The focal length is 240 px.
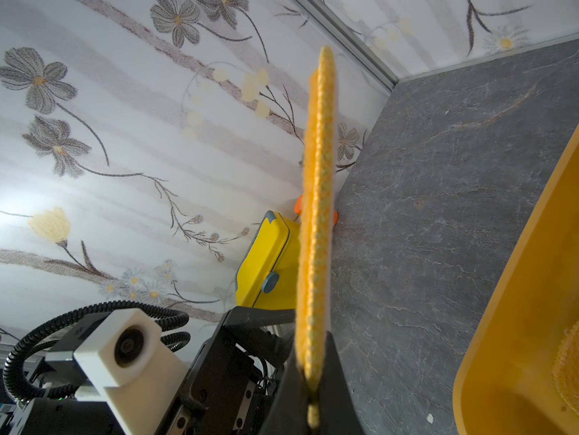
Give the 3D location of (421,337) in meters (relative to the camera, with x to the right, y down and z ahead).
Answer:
(0.190, 0.160, 0.339)

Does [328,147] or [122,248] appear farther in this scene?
[122,248]

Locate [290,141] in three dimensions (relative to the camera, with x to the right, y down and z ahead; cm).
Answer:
(0.8, -20.1, 69.3)

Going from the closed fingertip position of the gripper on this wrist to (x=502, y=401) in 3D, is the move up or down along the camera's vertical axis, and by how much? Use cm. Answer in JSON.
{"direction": "down", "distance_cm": 11.7}

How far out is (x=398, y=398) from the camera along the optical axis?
33.9cm

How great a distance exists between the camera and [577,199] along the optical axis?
21.0cm

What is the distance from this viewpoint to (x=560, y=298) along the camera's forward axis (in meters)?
0.218

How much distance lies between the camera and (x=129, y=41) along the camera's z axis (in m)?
0.534

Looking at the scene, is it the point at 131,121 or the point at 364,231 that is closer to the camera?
the point at 364,231

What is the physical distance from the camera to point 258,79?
2.040ft

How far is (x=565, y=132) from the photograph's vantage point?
0.877 ft

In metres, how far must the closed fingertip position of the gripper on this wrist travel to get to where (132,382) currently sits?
0.118

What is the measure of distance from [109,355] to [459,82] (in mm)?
612

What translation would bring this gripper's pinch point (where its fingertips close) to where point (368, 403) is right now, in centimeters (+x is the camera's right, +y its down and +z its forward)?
(11.6, 22.0, 28.1)

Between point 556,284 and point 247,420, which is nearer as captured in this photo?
point 247,420

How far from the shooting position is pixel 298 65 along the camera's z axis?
634 millimetres

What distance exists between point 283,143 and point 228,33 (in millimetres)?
265

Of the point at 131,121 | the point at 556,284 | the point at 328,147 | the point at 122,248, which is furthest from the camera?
the point at 122,248

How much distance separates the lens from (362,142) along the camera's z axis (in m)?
0.735

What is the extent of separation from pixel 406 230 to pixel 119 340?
423 mm

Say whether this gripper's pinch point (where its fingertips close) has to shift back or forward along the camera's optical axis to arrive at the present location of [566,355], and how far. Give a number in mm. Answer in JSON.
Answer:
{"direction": "forward", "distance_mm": 89}

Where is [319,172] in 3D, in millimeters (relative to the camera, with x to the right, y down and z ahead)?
(9, -13, 71)

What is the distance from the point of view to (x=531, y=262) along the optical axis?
21.3cm

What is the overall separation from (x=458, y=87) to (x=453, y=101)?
0.031m

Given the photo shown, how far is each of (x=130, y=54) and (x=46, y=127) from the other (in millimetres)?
221

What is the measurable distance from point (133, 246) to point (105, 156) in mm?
215

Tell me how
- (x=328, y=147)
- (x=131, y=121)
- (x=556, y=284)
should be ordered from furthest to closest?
1. (x=131, y=121)
2. (x=556, y=284)
3. (x=328, y=147)
